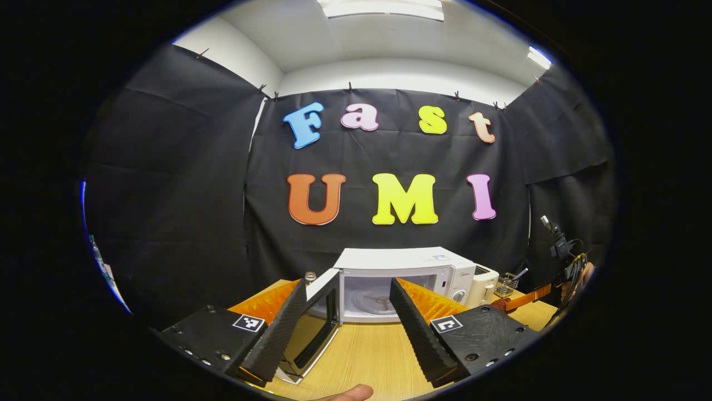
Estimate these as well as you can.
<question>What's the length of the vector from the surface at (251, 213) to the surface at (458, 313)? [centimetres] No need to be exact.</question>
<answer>Straight-line distance, the surface at (251, 213) to the surface at (458, 313): 101 cm.</answer>
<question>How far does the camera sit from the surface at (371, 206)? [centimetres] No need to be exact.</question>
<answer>In this image, the depth of the surface at (371, 206) is roughly 88 cm.</answer>
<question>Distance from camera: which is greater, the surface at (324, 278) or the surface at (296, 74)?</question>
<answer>Given the surface at (324, 278) and the surface at (296, 74), the farther one from the lens is the surface at (296, 74).</answer>
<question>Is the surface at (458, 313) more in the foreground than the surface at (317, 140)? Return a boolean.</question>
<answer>true</answer>
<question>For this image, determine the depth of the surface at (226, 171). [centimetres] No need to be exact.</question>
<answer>From the look of it, the surface at (226, 171) is 73 cm from the camera.</answer>
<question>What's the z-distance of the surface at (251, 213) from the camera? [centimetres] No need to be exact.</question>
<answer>The range from the camera to the surface at (251, 213) is 87 cm.</answer>
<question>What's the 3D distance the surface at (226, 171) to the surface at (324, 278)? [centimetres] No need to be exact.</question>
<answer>Measured in 3D, the distance from the surface at (226, 171) to the surface at (324, 278) is 78 cm.</answer>
